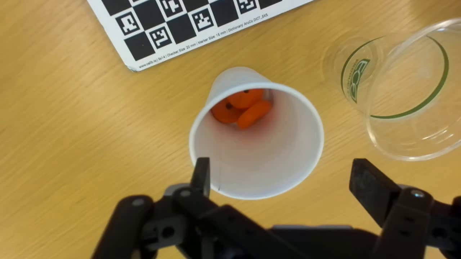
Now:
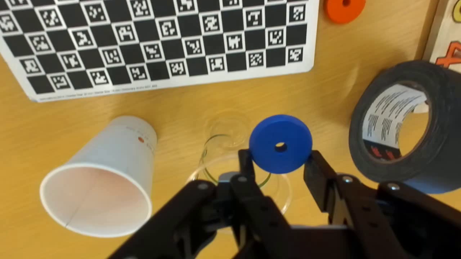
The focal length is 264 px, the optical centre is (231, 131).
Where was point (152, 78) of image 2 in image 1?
[261, 5]
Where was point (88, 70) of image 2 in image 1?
[189, 13]
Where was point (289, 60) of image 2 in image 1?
out of view
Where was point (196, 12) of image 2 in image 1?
out of view
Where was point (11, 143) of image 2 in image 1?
[111, 134]
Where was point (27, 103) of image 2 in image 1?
[126, 77]
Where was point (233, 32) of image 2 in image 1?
out of view
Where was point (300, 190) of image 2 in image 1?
hidden
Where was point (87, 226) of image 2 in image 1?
[240, 186]
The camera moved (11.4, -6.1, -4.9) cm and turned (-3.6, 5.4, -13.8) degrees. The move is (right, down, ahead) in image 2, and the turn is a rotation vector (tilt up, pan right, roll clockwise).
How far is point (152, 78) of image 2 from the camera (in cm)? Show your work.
Same point in image 1: (261, 5)
Lens distortion: small
Without the rotation = (261, 5) rotated by (3.6, -5.4, 13.8) degrees = (268, -6)
Shift in x = 268 - 152 = 116 px
Pixels from centre = 268 - 231 = 37 px
Depth = (focal length × move right - pixels from centre × move ahead) / shift = (264 × 11.4 - 37 × (-4.9)) / 116 = (3009.6 - (-181.3)) / 116 = 3190.9 / 116 = 27.5 cm
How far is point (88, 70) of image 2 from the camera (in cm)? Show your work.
Same point in image 1: (189, 13)
Lens distortion: small
Without the rotation = (189, 13) rotated by (3.6, -5.4, 13.8) degrees = (195, -19)
Shift in x = 195 - 88 = 107 px
Pixels from centre = 195 - 231 = -36 px
Depth = (focal length × move right - pixels from centre × move ahead) / shift = (264 × 11.4 - (-36) × (-4.9)) / 107 = (3009.6 - 176.4) / 107 = 2833.2 / 107 = 26.5 cm
